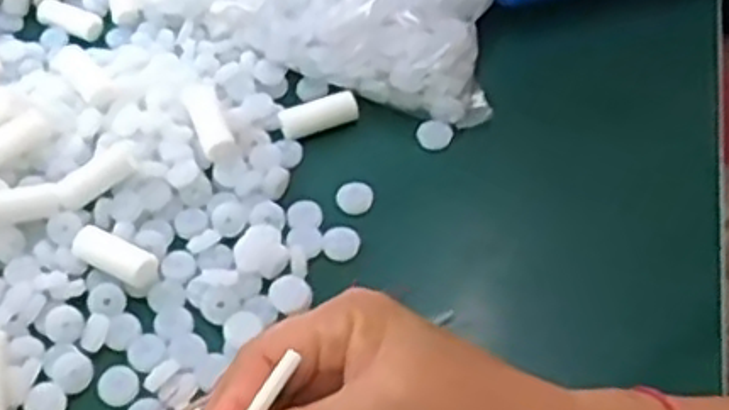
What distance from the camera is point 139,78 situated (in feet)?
2.039

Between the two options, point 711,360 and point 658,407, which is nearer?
point 658,407

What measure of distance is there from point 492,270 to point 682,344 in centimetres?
11.1

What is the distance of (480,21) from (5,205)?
0.330 m

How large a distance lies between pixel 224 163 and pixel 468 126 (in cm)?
15.5

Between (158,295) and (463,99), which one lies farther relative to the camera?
(463,99)

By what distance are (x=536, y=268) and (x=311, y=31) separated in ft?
0.693

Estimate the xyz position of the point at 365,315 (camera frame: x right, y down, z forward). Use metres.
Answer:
(0.000, 0.036, 0.309)

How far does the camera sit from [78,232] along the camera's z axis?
0.543 m

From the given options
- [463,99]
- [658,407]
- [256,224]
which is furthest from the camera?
[463,99]

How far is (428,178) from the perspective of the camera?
592 millimetres

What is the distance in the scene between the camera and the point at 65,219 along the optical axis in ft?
1.815

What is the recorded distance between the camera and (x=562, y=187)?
1.994 ft

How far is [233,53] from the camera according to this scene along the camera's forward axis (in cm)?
65.2

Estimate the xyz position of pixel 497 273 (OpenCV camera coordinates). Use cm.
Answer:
(7.9, 4.1, 57.6)

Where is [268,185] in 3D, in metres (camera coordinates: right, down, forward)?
(-0.058, -0.012, 0.576)

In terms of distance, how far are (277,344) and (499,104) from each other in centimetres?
35.4

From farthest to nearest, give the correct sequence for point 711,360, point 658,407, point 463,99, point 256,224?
point 463,99 > point 256,224 > point 711,360 > point 658,407

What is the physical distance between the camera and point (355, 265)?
549mm

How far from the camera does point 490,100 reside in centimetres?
62.1

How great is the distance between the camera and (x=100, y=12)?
72.2 centimetres

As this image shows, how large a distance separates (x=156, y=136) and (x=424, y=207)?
0.571 feet
